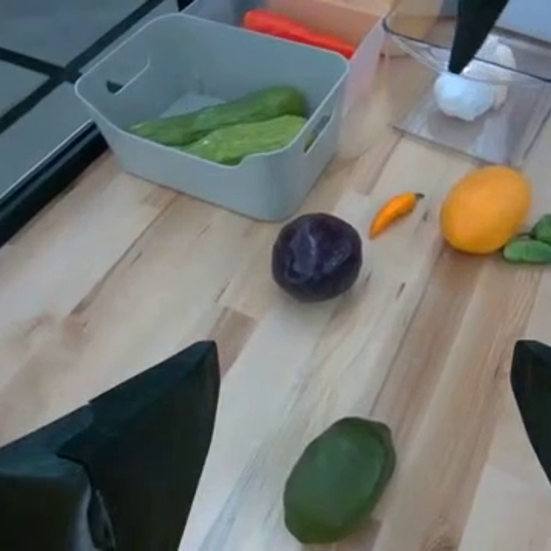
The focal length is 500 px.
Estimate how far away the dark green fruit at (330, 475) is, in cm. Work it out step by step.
Physical size ≈ 4.7 cm
Endpoints: (300, 457), (375, 504)
Size in pixels = √((375 − 300)² + (504 − 457)²) = 89 px
Depth = focal length × physical size ÷ size in pixels = 500 × 4.7 ÷ 89 = 26.4 cm
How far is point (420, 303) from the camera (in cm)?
36.9
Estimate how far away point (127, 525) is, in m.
0.068
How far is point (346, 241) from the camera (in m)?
0.342
